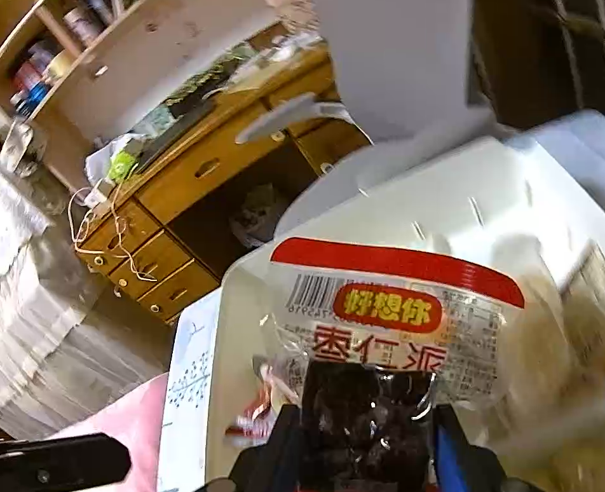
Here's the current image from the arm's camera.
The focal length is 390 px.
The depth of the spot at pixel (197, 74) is 5 feet.
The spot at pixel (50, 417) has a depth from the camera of 5 feet.
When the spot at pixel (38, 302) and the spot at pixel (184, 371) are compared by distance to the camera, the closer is the spot at pixel (184, 371).
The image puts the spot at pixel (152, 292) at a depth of 4 feet.
